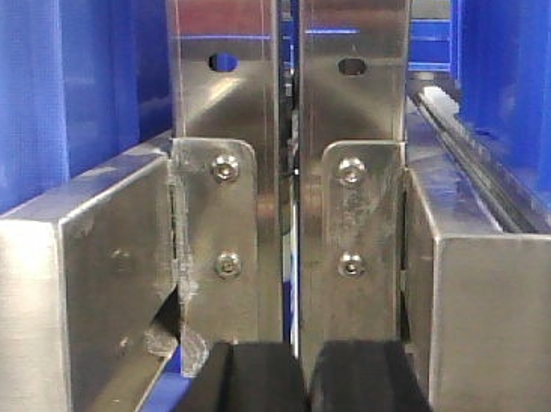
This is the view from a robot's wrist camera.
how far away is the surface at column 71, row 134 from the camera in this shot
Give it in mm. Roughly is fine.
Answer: 308 mm
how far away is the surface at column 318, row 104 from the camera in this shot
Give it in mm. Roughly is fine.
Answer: 348 mm
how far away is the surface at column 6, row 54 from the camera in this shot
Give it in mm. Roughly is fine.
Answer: 270 mm
